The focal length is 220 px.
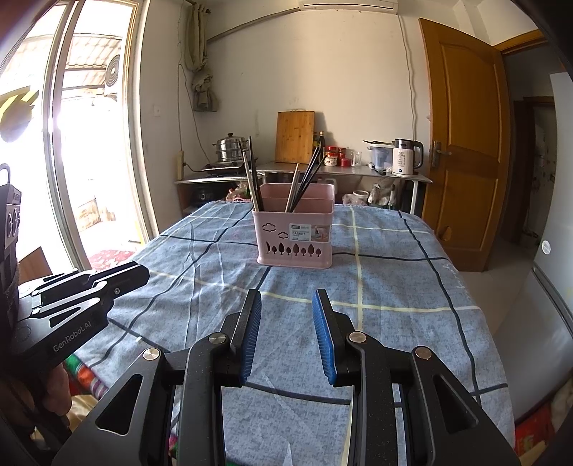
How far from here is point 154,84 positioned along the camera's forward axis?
1.091 m

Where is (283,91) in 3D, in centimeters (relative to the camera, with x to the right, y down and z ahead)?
(-1.2, -123.7, 152.6)

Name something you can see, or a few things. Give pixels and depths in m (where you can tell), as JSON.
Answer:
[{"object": "pink utensil basket", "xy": [295, 238], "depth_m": 0.403}, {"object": "blue checked tablecloth", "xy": [390, 287], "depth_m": 0.339}, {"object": "glass door", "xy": [82, 143]}]

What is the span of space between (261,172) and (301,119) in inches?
23.70

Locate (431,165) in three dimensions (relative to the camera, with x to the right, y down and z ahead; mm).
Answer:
(986, -505, 1179)

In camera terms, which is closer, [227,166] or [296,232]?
[296,232]

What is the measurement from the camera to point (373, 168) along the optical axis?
1471mm

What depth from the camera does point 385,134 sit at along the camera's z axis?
1.478 meters

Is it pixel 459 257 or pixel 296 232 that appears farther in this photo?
pixel 459 257

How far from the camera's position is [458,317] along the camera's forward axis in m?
0.249

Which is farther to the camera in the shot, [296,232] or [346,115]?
[346,115]

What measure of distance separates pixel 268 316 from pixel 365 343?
0.818ft

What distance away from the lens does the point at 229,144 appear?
4.965ft

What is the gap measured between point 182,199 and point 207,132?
69.7cm

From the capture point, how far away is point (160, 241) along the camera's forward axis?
0.545 m

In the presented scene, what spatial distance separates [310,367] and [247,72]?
82.26 inches

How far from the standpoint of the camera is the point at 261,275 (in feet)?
1.318

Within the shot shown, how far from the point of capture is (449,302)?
0.282 metres
